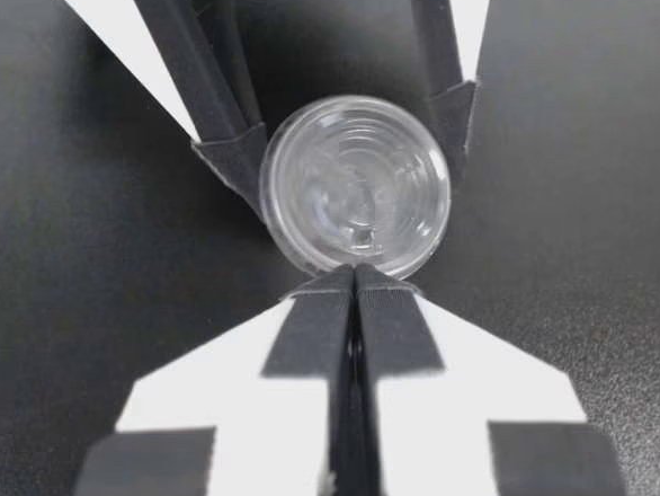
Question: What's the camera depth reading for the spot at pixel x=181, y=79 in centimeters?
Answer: 13.7 cm.

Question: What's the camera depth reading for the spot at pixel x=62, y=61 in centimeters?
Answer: 20.2 cm.

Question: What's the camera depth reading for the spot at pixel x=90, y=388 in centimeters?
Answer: 17.3 cm.

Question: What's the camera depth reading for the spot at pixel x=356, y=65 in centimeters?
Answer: 20.9 cm.

